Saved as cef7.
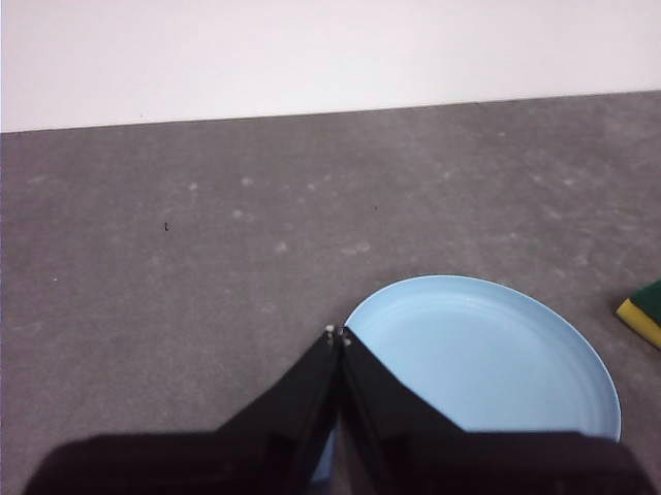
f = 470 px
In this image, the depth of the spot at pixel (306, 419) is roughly 83 mm.
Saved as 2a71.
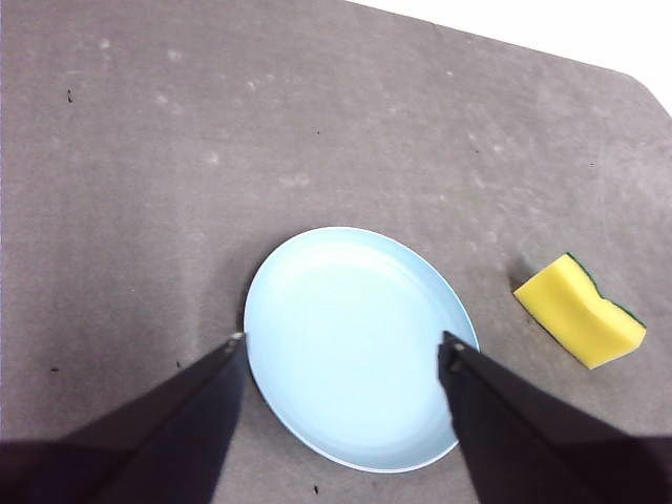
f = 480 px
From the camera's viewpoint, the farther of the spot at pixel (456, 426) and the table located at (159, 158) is the table located at (159, 158).
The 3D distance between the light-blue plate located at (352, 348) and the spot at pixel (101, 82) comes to 336 mm.
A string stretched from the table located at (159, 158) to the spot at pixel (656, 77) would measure 1081 mm.
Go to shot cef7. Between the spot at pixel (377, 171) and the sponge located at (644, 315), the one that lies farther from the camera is the spot at pixel (377, 171).
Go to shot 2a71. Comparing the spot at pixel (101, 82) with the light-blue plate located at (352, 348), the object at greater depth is the spot at pixel (101, 82).
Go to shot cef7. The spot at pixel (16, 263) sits 461 mm from the camera.
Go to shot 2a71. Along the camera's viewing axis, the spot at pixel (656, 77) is 1035 mm out.
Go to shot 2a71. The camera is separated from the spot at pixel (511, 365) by 446 mm.
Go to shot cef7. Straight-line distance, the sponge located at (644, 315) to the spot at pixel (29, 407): 497 mm.
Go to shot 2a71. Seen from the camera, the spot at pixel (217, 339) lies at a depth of 352 mm.
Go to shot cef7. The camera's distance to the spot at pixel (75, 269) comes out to 457 mm.
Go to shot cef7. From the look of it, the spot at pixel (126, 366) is 370 mm from the camera.
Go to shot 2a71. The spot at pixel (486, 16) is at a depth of 812 mm.
